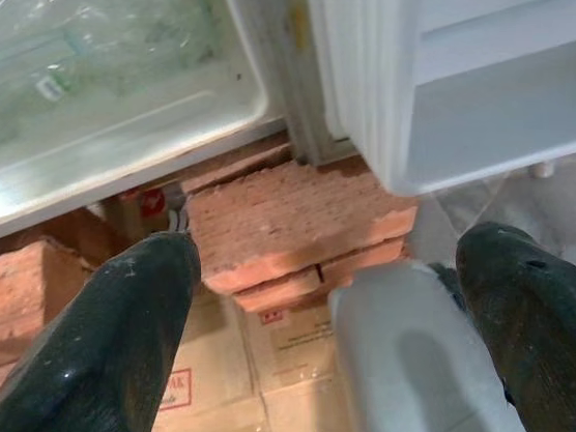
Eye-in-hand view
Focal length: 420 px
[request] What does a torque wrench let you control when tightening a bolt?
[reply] How much torque is applied.
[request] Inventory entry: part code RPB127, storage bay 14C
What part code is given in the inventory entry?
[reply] The part code is RPB127.
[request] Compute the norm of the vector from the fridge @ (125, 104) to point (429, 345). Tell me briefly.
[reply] 36.0 centimeters or so.
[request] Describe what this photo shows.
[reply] The photo looks down at what appears to be an open fridge, with clear plastic packaging inside and a white door with shelves. Reddish bricks are stacked beneath its edge, with brown cardboard below them. Dark gripper fingers and a smooth pale grey object are in the foreground.
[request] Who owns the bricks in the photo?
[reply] Can't tell from the photo.
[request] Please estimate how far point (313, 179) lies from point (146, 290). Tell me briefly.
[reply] Best guess: 34.0 centimeters.
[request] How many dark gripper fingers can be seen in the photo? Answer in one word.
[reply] Two
